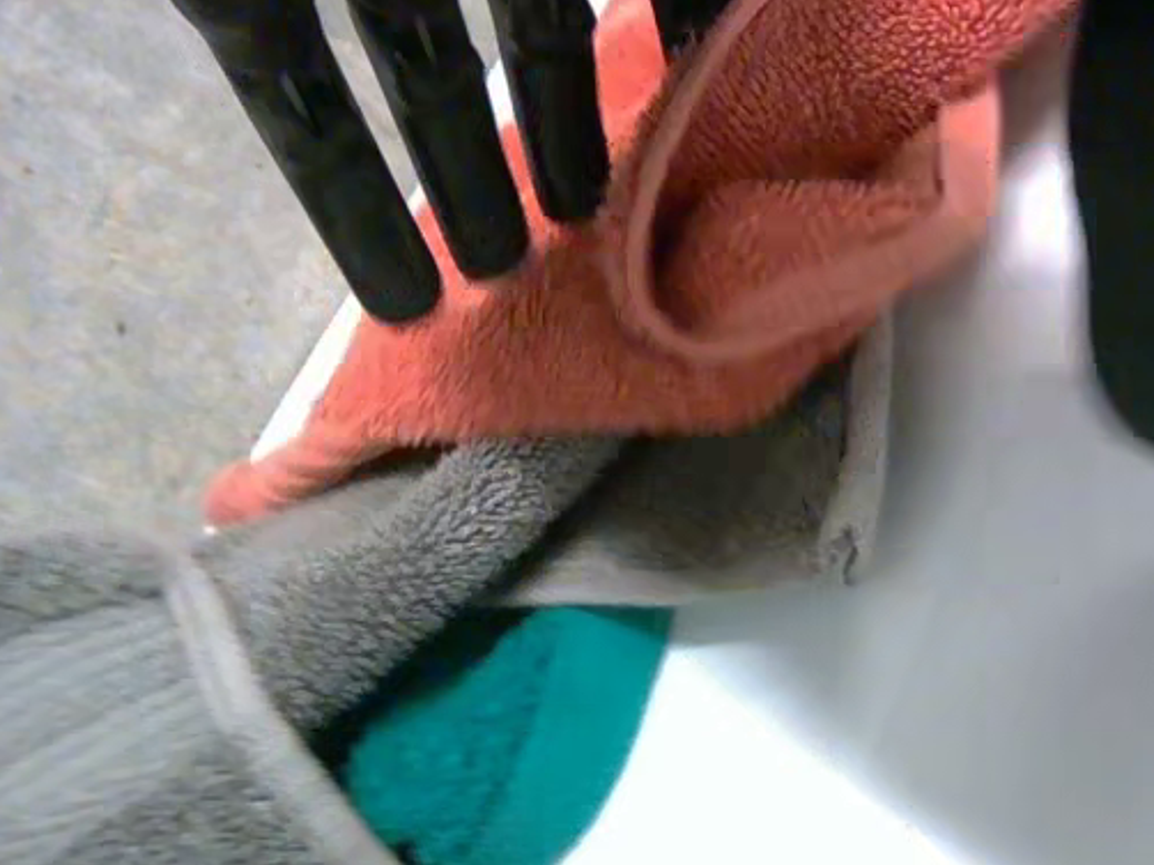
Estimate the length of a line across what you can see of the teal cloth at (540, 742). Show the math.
True size ≈ 4.3 cm
Edge pixels: (446, 631), (598, 809)
Size in the image = √((598 − 446)² + (809 − 631)²) = 234 px
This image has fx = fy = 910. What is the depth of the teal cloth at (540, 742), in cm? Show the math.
Depth = focal length × true size ÷ size in the image = 910 × 4.3 ÷ 234 = 16.7 cm
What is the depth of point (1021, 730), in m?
0.12
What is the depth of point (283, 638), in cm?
15.5
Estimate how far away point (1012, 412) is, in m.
0.14
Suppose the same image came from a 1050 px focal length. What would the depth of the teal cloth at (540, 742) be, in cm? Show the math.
Depth = focal length × true size ÷ size in the image = 1050 × 4.3 ÷ 234 = 19.3 cm
